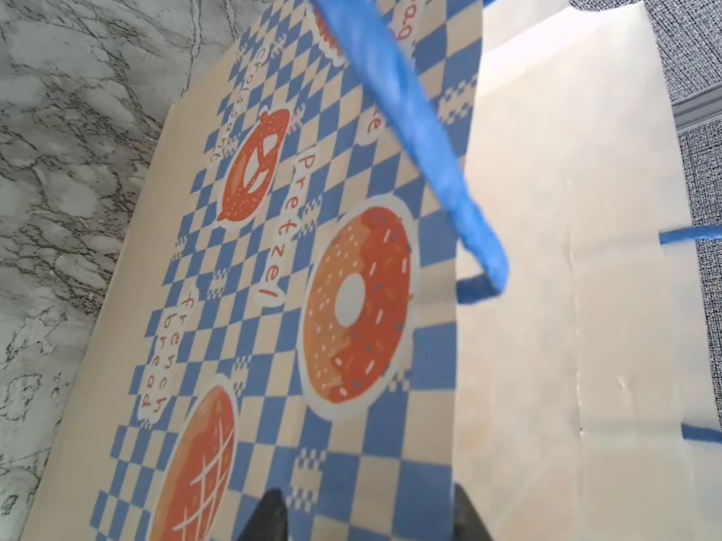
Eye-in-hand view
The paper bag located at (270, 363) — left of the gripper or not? yes
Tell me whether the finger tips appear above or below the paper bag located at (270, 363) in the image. below
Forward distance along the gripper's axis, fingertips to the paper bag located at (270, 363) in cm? around 4.1 cm
